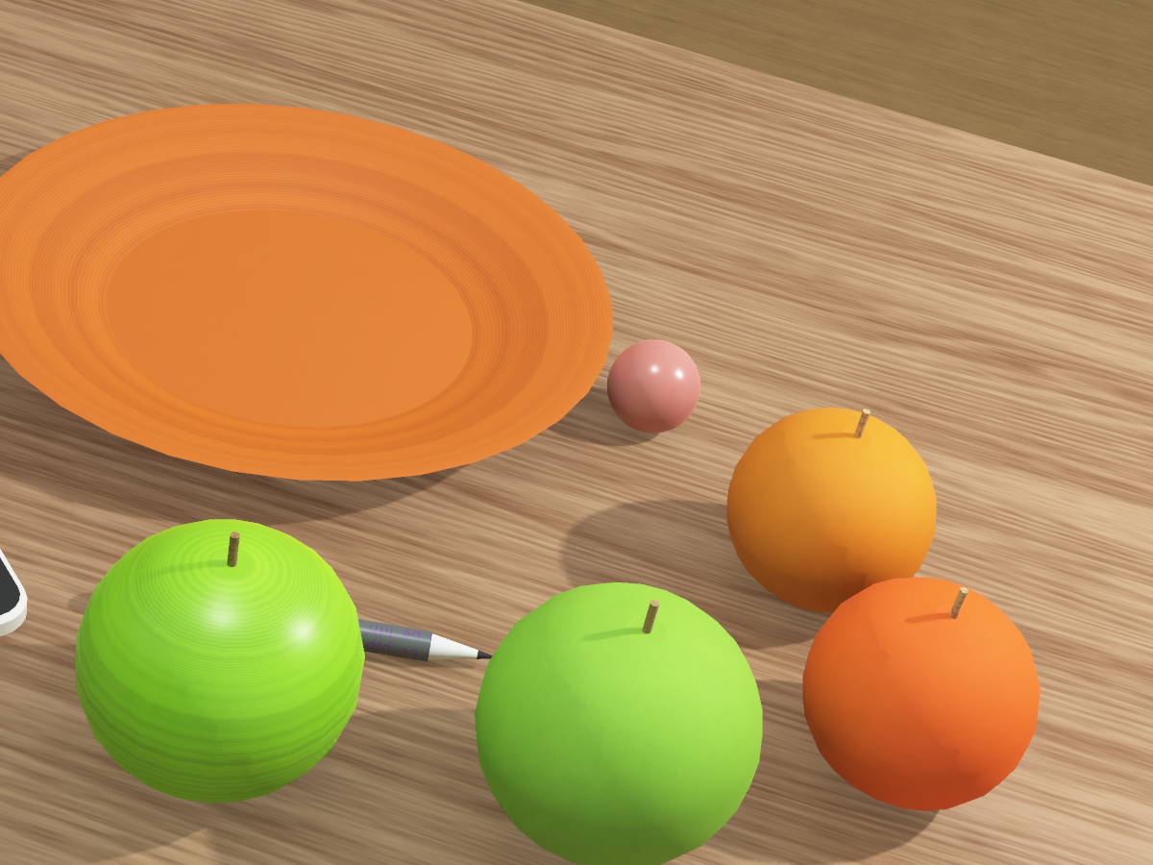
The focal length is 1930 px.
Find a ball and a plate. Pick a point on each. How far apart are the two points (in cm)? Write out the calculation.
Ball: pixel (653, 385), depth ≈ 67.6 cm
Plate: pixel (294, 292), depth ≈ 71.7 cm
Gap in the image plane ≈ 13.6 cm
Depth gap = 71.7 - 67.6 = 4.1 cm
Straight-line distance = sqrt(gap in the image plane^2 + depth gap^2) = sqrt(13.6^2 + 4.1^2) = 14.2 cm
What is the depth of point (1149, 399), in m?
0.779
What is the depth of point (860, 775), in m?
0.555
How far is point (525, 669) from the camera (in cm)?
50.9
